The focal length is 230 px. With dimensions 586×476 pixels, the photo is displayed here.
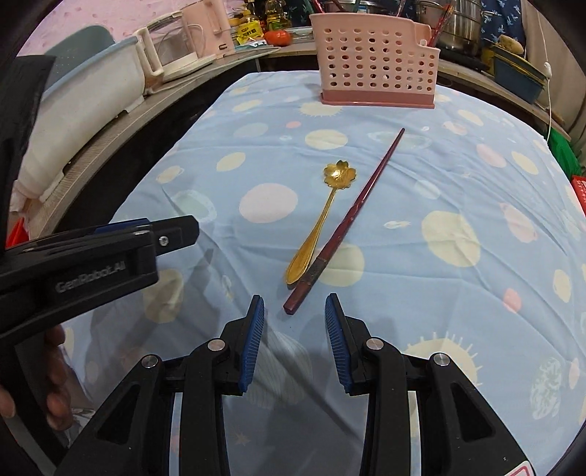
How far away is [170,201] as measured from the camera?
0.214m

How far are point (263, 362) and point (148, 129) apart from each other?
718 millimetres

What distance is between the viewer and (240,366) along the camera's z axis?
0.231ft

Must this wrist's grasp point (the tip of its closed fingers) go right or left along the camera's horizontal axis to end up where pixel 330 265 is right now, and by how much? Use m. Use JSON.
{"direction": "right", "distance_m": 0.022}

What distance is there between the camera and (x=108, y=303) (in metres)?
0.156

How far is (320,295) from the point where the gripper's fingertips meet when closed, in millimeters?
18

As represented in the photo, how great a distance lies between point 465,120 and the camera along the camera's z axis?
9.31 inches

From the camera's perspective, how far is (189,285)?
155 millimetres

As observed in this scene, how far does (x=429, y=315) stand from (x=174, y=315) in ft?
0.568

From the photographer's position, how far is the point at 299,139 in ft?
0.777

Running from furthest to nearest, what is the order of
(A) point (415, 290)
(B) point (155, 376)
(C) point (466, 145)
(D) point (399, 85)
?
1. (D) point (399, 85)
2. (C) point (466, 145)
3. (A) point (415, 290)
4. (B) point (155, 376)

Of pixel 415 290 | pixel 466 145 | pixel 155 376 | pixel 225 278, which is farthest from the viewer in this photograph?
pixel 466 145

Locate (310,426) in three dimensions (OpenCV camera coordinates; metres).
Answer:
(0.009, 0.098, 0.095)

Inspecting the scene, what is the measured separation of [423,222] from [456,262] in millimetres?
41

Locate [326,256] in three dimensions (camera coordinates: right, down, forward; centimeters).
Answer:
(2.1, 0.7, 15.1)

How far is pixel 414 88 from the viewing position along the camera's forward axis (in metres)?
0.242

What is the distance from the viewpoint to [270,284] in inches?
5.78

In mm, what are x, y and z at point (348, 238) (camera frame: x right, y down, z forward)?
(37, -5, 157)

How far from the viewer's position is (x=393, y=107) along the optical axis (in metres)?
0.263

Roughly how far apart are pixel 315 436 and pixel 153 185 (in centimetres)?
30.5

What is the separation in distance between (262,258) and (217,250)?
39mm

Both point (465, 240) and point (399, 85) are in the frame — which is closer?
point (465, 240)

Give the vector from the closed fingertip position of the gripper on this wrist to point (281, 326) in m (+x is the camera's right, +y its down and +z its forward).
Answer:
(-0.009, 0.012, 0.001)

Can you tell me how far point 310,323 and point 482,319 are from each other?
0.387ft

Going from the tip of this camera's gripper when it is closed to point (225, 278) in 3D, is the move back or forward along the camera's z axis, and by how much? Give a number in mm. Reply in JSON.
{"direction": "forward", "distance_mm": 25}

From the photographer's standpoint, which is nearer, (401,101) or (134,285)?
(134,285)

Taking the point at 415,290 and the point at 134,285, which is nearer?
the point at 134,285
